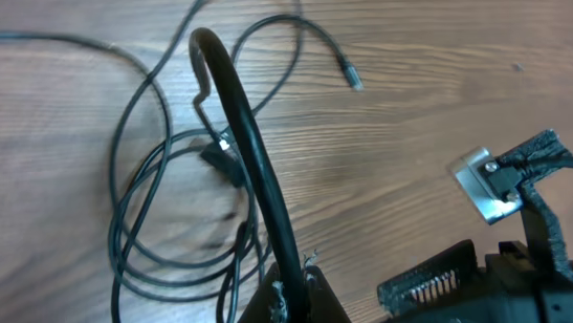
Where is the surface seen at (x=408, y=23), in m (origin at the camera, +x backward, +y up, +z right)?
(-0.395, 0.163, 0.144)

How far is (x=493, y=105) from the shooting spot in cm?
45.7

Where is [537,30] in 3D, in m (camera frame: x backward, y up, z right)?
(-0.487, 0.195, 0.375)

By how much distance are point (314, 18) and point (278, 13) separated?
40mm

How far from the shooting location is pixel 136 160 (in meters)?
0.292

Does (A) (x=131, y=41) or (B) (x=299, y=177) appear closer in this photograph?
(A) (x=131, y=41)

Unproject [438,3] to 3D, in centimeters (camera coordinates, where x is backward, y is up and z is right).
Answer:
(-41.2, 19.6, 18.9)

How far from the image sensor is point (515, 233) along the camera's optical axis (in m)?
0.484

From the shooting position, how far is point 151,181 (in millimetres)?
297

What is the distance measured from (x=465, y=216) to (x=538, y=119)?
205 millimetres

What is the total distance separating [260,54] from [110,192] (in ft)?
0.595

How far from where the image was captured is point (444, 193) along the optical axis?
42.7 centimetres

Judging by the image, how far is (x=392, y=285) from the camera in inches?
9.69

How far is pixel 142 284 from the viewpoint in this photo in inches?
11.72

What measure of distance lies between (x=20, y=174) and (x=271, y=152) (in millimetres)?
201

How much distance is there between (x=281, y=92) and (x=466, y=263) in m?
0.219

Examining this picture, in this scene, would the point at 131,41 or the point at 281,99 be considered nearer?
the point at 131,41

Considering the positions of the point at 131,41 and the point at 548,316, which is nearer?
the point at 548,316

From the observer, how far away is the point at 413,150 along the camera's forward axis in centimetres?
40.5

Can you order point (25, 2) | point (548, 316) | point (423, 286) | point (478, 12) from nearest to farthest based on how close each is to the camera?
point (548, 316) → point (423, 286) → point (25, 2) → point (478, 12)

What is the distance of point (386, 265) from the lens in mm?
396

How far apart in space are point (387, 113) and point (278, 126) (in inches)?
5.33

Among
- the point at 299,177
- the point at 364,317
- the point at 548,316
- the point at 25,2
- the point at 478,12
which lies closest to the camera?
the point at 548,316
